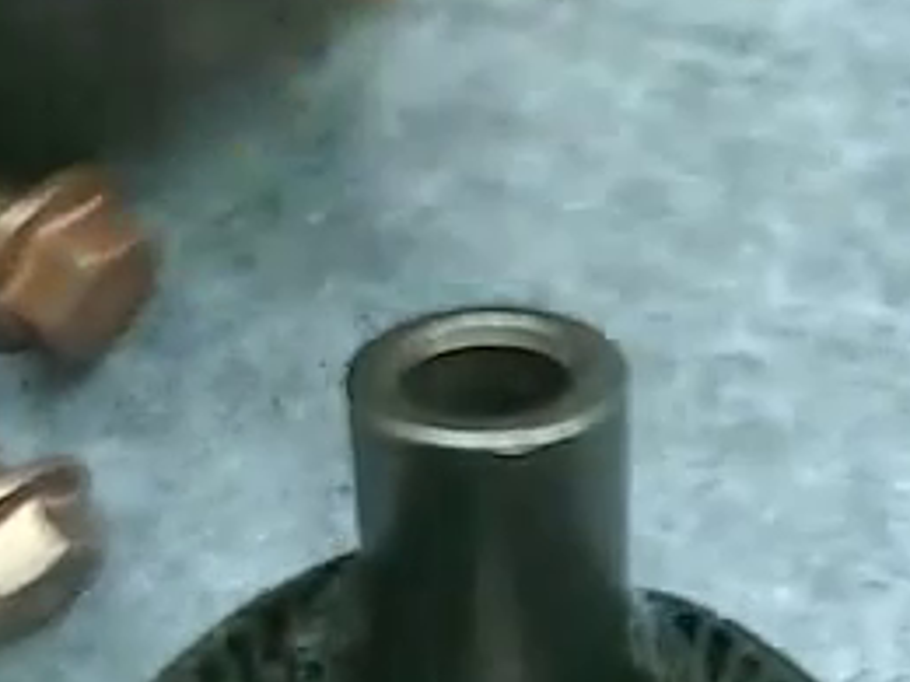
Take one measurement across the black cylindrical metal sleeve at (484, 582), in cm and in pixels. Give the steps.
Actual size ≈ 1.8 cm
Edges: (364, 588), (623, 576)
Apparent size = √((623 - 364)² + (588 - 576)²) = 259 px
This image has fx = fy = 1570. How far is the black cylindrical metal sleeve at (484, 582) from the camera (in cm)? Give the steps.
Depth = focal length · actual size / apparent size = 1570 · 1.8 / 259 = 10.9 cm
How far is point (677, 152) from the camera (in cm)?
16.0
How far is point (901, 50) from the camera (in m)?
0.160
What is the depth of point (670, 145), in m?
0.161
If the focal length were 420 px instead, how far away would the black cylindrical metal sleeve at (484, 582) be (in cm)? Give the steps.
Depth = focal length · actual size / apparent size = 420 · 1.8 / 259 = 2.9 cm
